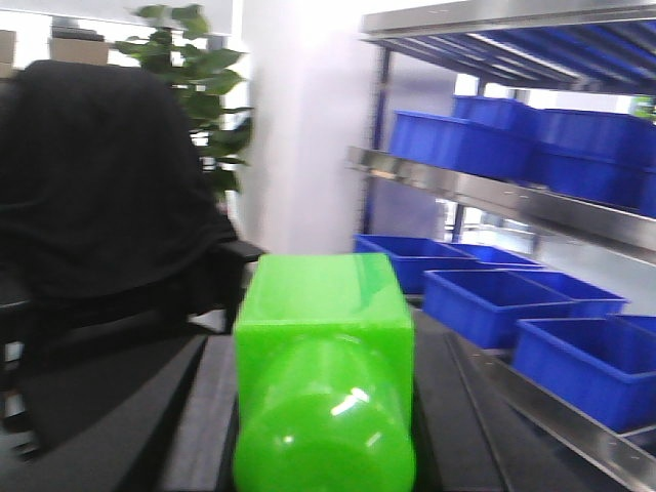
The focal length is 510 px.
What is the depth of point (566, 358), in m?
1.152
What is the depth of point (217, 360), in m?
0.100
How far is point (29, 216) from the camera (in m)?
1.135
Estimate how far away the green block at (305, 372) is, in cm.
8.4
